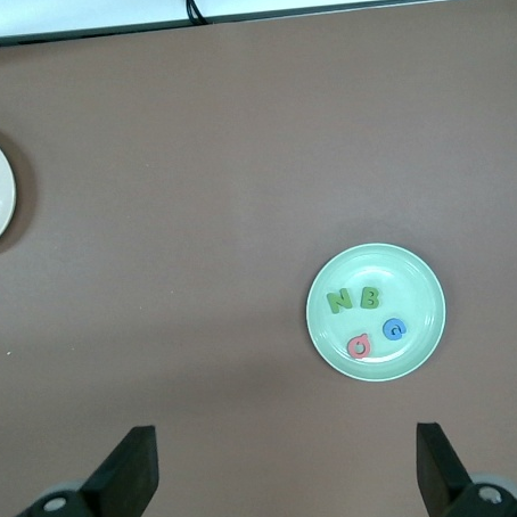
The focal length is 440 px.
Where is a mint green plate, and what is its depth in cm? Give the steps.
Location: (375, 309)
Endpoints: (306, 312), (444, 312)
Size in pixels = 444 - 306 = 138 px
Real size: about 19.7 cm
Depth = focal length * real size / size in pixels = 440 * 19.7 / 138 = 62.8 cm
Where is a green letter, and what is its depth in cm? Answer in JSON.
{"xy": [339, 301], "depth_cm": 64.6}
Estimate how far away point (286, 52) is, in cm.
63.7
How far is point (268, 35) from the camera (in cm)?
63.6
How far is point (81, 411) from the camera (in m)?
0.663
